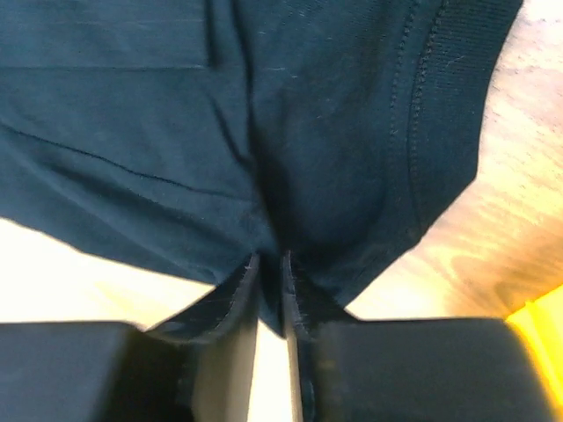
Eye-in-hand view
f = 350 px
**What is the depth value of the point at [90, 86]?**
around 13.8 centimeters

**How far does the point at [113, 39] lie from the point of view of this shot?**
around 12.4 centimeters

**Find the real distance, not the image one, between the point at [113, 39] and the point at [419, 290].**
around 16.0 centimeters

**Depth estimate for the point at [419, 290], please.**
around 15.6 centimeters

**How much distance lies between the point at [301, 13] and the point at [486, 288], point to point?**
around 13.0 centimeters

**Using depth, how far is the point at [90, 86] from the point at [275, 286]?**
around 11.4 centimeters

